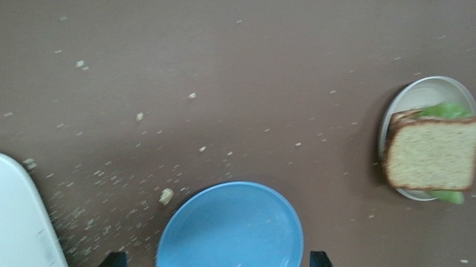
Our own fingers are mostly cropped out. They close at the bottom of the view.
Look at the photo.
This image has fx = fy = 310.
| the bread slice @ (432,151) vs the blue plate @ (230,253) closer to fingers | The blue plate |
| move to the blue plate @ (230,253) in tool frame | 0.2 cm left, 11.2 cm down, 24.8 cm forward |
